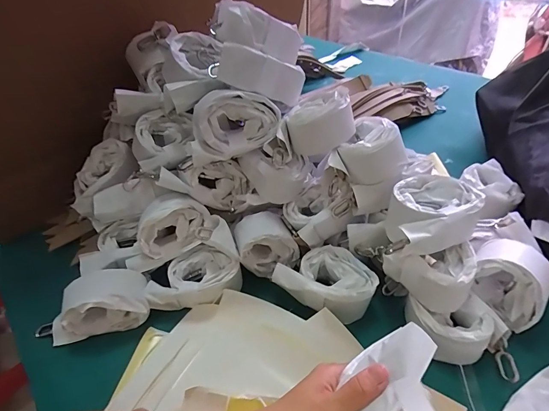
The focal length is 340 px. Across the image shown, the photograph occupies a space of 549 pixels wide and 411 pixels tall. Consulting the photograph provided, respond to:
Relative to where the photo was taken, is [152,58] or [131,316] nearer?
[131,316]

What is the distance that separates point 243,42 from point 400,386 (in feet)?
1.21

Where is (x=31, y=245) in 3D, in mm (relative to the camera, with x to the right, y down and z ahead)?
(-396, 65, 550)

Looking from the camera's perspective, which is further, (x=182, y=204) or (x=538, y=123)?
(x=538, y=123)

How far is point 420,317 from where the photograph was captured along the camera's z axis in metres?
0.37

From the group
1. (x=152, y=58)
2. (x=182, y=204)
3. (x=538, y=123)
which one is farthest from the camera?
(x=538, y=123)

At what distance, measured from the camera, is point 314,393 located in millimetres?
262

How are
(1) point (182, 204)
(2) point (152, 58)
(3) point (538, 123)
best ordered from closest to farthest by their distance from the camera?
(1) point (182, 204) → (2) point (152, 58) → (3) point (538, 123)

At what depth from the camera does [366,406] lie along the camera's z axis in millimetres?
255

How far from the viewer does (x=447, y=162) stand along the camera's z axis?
67.7 cm

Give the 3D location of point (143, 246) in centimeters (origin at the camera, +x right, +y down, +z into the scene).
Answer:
(-16.1, 5.1, 41.3)

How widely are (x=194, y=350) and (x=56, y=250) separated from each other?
0.30m

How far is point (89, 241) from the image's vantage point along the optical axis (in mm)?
531

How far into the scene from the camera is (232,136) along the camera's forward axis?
0.41 metres

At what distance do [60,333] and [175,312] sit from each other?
0.14m

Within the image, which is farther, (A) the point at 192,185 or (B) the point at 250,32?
(A) the point at 192,185

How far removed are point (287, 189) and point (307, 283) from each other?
0.12m

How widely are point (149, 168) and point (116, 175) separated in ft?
0.22

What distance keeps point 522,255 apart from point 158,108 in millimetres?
477

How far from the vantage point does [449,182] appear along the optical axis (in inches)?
15.08

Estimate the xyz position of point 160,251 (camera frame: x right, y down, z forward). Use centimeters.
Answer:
(-14.3, 5.7, 42.2)

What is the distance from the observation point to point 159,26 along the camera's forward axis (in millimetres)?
468

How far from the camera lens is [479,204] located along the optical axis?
1.149ft
